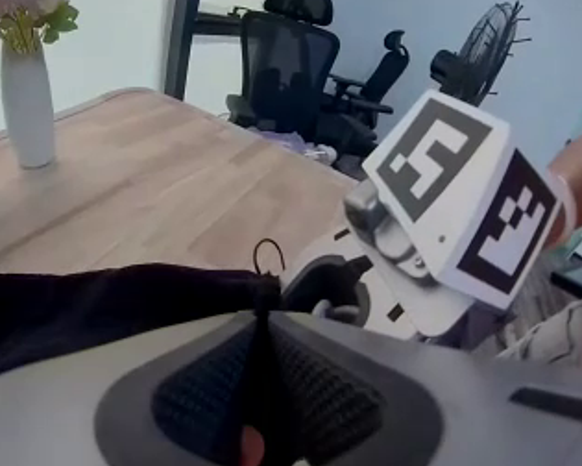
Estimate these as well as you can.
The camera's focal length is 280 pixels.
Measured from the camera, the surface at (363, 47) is 88.9 inches away.
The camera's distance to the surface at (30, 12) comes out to 6.6 inches.
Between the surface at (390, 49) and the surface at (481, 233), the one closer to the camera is the surface at (481, 233).
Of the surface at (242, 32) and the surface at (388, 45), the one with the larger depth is the surface at (388, 45).
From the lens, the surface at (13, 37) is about 7.5 inches away.
